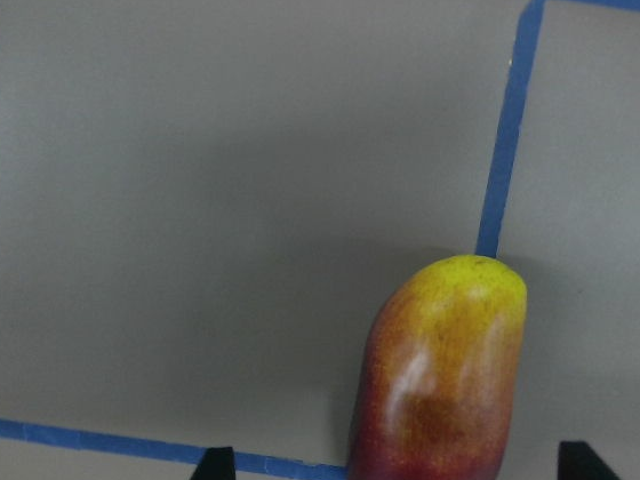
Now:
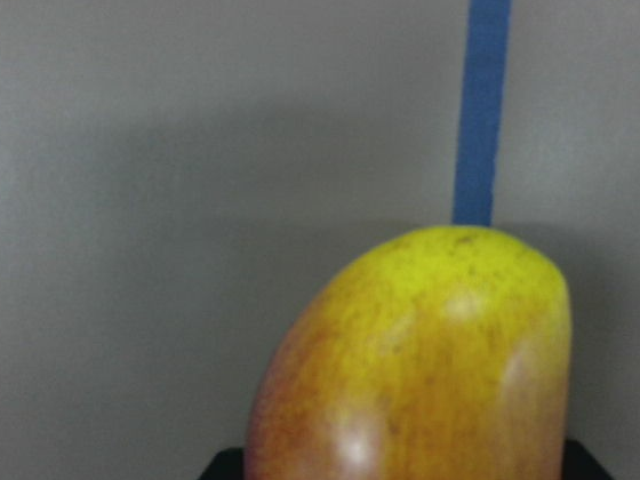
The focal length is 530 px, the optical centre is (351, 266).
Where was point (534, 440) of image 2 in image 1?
[500, 354]
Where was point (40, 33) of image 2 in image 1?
[276, 136]
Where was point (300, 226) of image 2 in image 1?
[394, 246]
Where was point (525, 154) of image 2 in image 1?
[517, 220]
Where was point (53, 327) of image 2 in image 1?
[259, 284]
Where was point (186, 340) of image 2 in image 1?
[327, 298]
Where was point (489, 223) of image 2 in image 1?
[494, 254]
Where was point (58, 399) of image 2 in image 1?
[256, 323]
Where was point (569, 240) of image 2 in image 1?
[536, 267]
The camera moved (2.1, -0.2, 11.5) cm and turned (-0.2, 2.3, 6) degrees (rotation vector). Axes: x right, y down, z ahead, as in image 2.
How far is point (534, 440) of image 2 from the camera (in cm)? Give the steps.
Match in image 1: (500, 354)
Lens distortion: small
Without the rotation = (500, 354) rotated by (0.2, -2.3, -6) degrees = (485, 336)
Disparity in y = 336 - 440 = -104 px
Pixels from centre = 336 - 266 = 70 px
Depth = (focal length * move down - pixels from centre * move ahead) / disparity = (530 * (-0.2) - 70 * 11.5) / (-104) = (-106 - 805) / (-104) = -911 / (-104) = 8.8 cm
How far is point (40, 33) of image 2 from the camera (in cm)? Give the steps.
Match in image 1: (276, 136)
Lens distortion: small
Without the rotation = (276, 136) rotated by (0.2, -2.3, -6) degrees = (241, 143)
Disparity in x = 241 - 40 = 201 px
Pixels from centre = 241 - 351 = -110 px
Depth = (focal length * move right - pixels from centre * move ahead) / disparity = (530 * 2.1 - (-110) * 11.5) / 201 = (1113 - (-1265)) / 201 = 2378 / 201 = 11.8 cm
